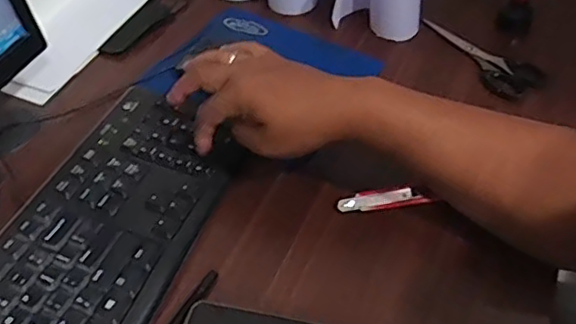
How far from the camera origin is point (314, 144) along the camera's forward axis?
1.513 feet

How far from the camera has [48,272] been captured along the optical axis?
0.46m

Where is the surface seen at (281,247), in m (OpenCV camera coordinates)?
(-0.006, 0.067, 0.483)

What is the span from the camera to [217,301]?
0.46 m

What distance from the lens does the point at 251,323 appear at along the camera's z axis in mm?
427

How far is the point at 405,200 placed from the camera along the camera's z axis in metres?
0.50

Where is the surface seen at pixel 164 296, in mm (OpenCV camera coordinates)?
(-93, 100, 456)

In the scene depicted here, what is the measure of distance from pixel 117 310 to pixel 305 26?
0.38 metres

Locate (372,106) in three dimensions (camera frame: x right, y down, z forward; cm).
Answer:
(6.5, -4.4, 45.4)

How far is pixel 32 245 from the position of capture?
479 millimetres

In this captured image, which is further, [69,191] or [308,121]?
[69,191]

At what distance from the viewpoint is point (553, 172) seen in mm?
413

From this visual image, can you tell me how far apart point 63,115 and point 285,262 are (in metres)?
0.29

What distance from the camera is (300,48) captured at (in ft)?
2.18

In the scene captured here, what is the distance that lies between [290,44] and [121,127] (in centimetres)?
21.9

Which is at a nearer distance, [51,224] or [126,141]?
[51,224]

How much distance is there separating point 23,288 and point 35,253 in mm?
30

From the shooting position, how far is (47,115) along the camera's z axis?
608 mm

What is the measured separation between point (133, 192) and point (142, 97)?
4.70 inches

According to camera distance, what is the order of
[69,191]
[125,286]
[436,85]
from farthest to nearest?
[436,85]
[69,191]
[125,286]

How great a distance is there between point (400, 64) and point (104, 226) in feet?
1.14

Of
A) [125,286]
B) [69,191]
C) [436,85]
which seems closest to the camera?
[125,286]
